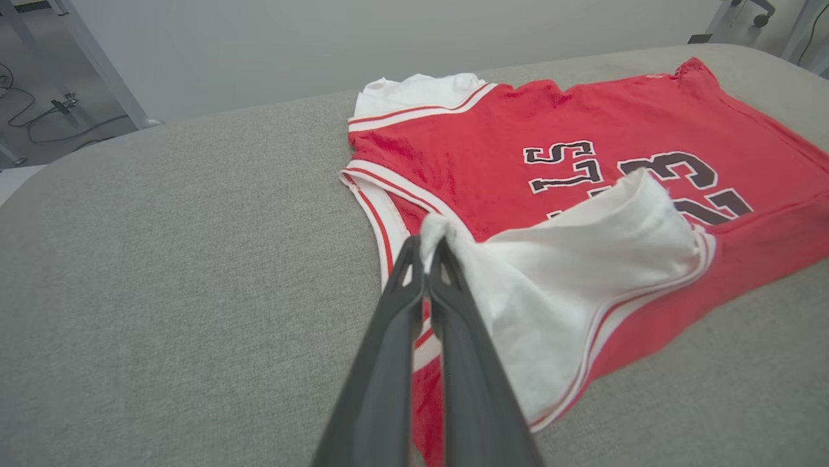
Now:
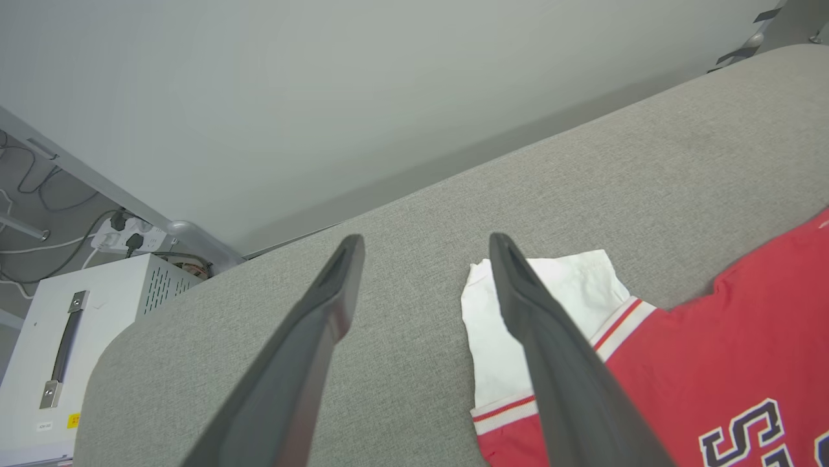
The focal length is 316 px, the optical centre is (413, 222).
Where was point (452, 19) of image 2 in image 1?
out of view
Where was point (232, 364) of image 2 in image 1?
[162, 152]
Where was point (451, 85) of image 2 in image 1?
[417, 30]
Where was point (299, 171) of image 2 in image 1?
[274, 88]
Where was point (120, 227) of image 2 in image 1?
hidden
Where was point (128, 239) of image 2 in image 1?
hidden
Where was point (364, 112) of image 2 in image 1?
[339, 37]
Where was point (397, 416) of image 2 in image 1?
[297, 180]
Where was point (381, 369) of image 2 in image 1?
[293, 155]
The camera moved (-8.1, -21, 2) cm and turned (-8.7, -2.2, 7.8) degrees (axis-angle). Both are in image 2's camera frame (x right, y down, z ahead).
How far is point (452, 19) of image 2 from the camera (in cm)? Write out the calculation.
Match in image 1: out of view, so can't triangulate
Depth ≈ 38.9 cm
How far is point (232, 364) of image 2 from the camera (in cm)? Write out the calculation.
Match in image 1: (162, 152)
Lens distortion: small
Without the rotation = (162, 152) rotated by (8.7, 2.2, -7.8) degrees = (162, 138)
Disparity in y = 138 - 364 = -226 px
Pixels from centre = 138 - 222 = -84 px
Depth = (focal length * move down - pixels from centre * move ahead) / disparity = (316 * (-21) - (-84) * 2) / (-226) = (-6636 - (-168)) / (-226) = -6468 / (-226) = 28.6 cm
